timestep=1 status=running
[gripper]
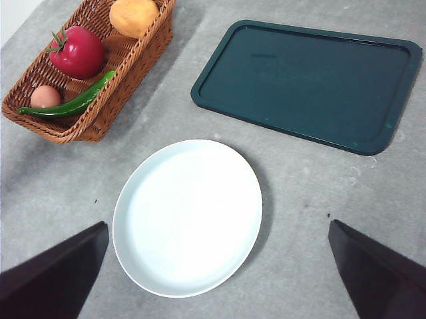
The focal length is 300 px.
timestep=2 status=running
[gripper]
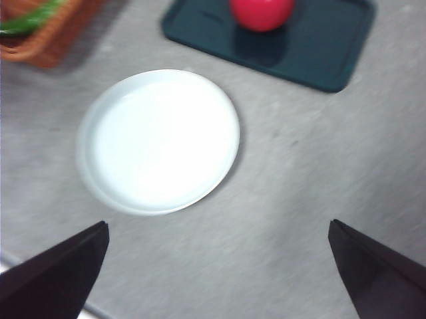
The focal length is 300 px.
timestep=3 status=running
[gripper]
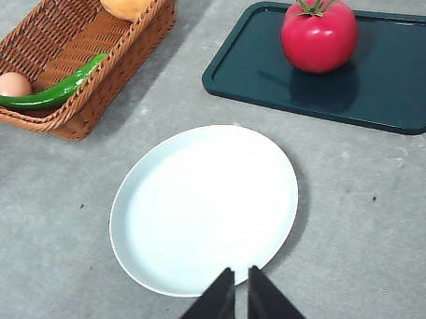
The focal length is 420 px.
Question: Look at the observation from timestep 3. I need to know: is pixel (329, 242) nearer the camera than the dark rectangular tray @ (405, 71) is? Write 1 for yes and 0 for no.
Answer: 1

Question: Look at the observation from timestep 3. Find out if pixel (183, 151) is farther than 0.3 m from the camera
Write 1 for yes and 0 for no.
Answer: 1

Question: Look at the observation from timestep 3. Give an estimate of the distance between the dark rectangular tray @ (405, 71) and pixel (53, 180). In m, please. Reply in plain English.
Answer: That's roughly 0.408 m.

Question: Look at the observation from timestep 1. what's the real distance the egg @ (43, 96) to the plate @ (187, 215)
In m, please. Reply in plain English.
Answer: 0.312 m or so.

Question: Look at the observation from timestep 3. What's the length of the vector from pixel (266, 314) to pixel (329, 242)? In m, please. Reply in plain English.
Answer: Best guess: 0.285 m.

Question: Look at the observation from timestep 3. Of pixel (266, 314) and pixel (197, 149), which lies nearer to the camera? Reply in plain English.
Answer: pixel (266, 314)

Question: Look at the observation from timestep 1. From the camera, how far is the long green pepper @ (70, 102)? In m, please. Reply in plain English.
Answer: Maybe 0.455 m.

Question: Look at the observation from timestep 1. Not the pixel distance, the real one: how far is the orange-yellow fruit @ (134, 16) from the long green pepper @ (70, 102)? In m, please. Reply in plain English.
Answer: Around 0.164 m, point to point.

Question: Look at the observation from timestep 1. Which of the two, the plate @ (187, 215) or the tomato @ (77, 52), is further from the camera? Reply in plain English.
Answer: That would be the tomato.

